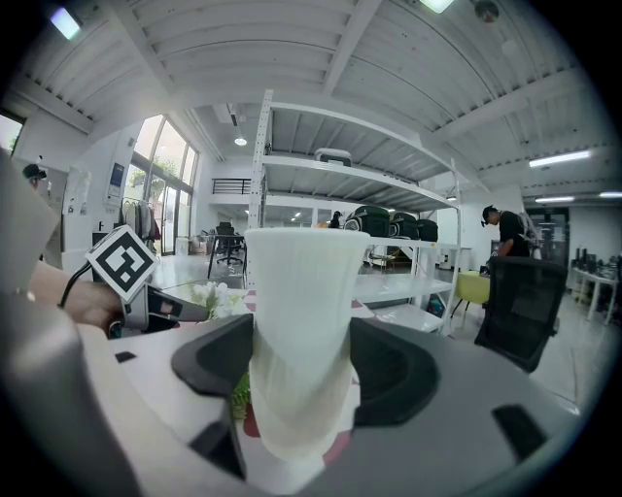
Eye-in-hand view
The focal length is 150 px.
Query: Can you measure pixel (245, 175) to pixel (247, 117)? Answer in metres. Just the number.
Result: 2.51
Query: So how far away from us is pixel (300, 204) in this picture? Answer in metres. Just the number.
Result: 6.35
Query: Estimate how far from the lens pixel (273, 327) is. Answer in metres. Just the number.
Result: 0.07
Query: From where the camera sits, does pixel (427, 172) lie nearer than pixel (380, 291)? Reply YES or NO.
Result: NO
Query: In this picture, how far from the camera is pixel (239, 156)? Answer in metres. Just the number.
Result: 5.62
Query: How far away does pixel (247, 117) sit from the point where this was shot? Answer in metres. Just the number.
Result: 3.57
